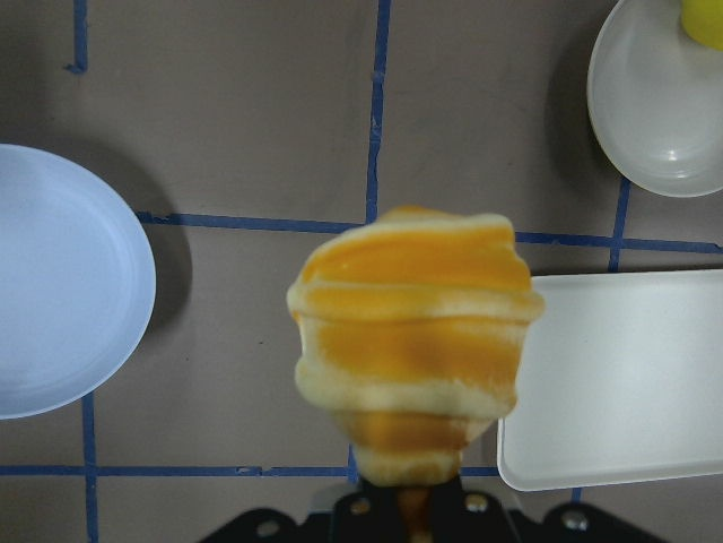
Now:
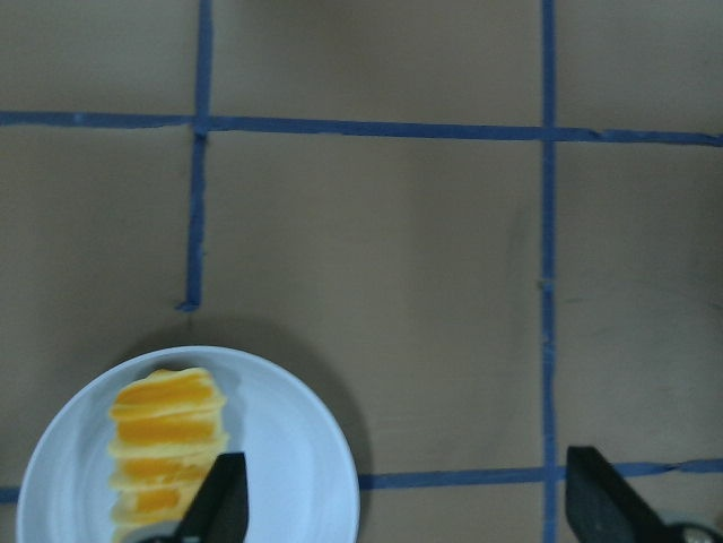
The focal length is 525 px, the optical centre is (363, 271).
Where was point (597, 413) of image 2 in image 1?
[411, 186]
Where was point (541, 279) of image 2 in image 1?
[374, 73]
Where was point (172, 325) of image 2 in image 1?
[64, 85]
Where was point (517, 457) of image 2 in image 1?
[344, 215]
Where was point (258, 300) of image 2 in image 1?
[134, 69]
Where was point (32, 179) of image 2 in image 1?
out of view
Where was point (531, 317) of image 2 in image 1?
[363, 103]
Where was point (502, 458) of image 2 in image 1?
[331, 215]
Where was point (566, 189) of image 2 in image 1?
out of view
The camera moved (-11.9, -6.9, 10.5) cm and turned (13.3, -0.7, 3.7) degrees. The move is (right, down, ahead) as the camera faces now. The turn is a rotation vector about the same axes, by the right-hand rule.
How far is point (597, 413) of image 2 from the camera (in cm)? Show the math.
In image 1: (411, 186)
Lens distortion: small
Without the rotation = (411, 186) rotated by (-13.3, 0.7, -3.7) degrees = (415, 305)
Parallax in x = 415 − 597 = -182 px
Pixels from centre = 415 − 363 = 52 px
Depth = (focal length × move right − pixels from centre × move ahead) / parallax = (525 × (-11.9) − 52 × 10.5) / (-182) = (-6247.5 − 546) / (-182) = -6793.5 / (-182) = 37.3 cm
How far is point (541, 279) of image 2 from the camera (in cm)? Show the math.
In image 1: (374, 73)
Lens distortion: small
Without the rotation = (374, 73) rotated by (-13.3, 0.7, -3.7) degrees = (371, 203)
Parallax in x = 371 − 541 = -170 px
Pixels from centre = 371 − 363 = 8 px
Depth = (focal length × move right − pixels from centre × move ahead) / parallax = (525 × (-11.9) − 8 × 10.5) / (-170) = (-6247.5 − 84) / (-170) = -6331.5 / (-170) = 37.2 cm
